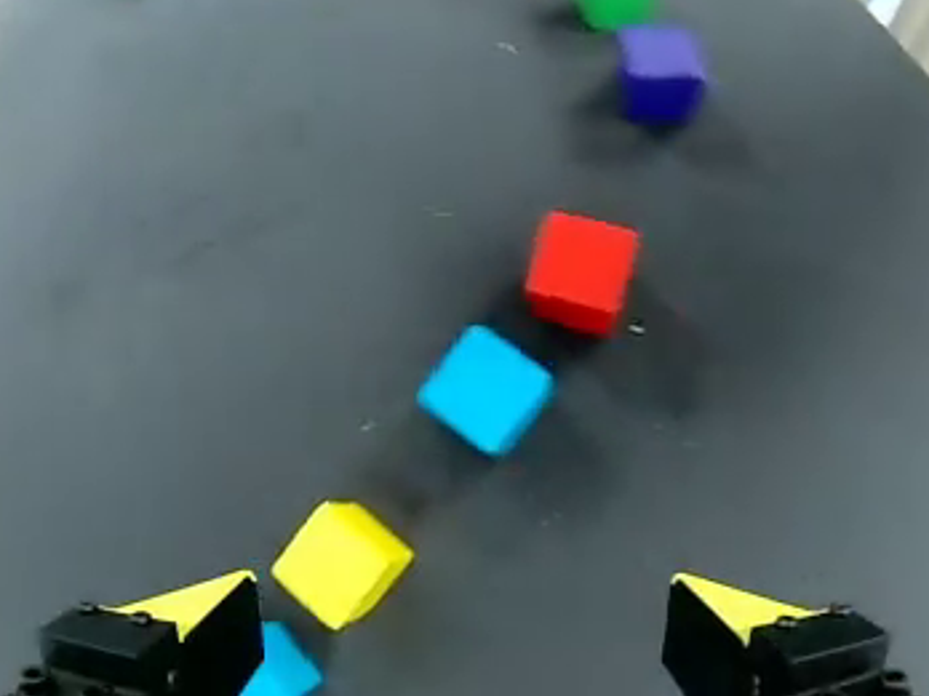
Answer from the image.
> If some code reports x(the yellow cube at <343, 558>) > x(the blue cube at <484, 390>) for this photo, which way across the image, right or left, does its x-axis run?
left
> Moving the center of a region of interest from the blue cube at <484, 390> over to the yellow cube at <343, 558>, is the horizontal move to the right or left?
left
